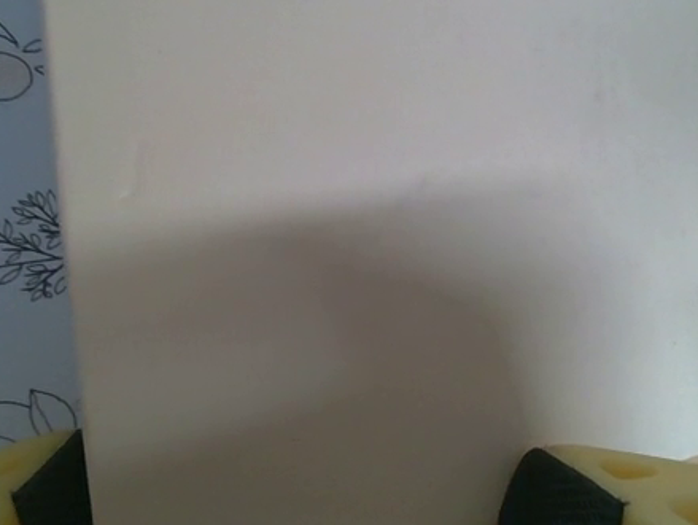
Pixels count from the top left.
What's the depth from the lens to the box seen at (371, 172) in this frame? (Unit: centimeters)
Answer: about 7.9 centimeters
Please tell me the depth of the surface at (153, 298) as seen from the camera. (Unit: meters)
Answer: about 0.069 meters
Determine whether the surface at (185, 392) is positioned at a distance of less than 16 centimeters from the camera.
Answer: yes
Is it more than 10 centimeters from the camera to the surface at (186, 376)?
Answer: no
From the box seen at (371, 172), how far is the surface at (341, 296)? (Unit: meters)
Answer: about 0.016 meters
